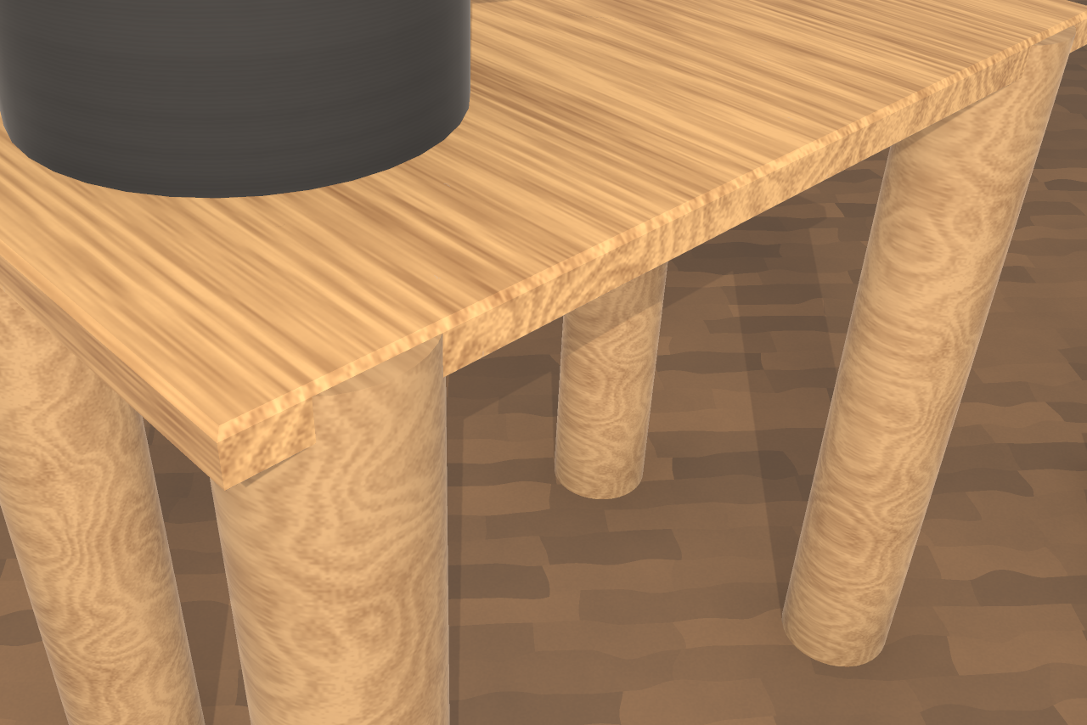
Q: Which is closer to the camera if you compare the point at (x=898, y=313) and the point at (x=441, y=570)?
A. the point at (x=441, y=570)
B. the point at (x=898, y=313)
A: A
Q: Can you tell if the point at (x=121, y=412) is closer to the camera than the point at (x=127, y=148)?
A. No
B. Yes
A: A
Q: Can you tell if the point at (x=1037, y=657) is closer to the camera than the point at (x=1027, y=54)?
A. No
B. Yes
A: A
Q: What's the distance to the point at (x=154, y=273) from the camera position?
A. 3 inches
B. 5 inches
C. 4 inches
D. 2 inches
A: B
